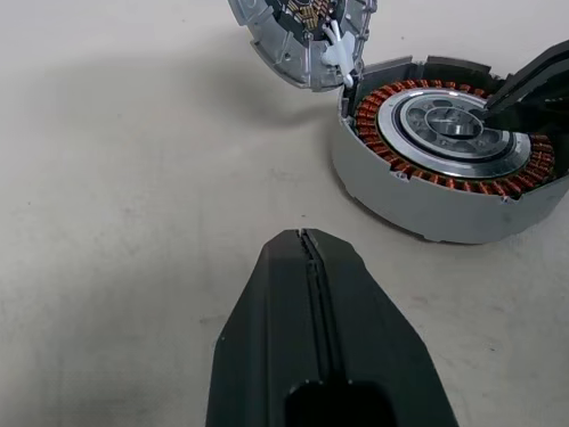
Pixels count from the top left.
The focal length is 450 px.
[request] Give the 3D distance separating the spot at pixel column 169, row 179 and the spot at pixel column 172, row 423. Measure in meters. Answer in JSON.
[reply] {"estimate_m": 0.100}
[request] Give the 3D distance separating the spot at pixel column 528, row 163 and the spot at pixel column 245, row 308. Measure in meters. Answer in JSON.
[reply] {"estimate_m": 0.146}
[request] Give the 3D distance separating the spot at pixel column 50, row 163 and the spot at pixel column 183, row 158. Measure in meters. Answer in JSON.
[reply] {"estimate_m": 0.057}
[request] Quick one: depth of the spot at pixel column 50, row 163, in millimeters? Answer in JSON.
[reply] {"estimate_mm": 191}
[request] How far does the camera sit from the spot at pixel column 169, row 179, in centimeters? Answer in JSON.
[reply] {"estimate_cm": 18.9}
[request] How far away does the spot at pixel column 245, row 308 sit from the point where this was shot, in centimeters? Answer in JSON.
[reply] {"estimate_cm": 7.2}
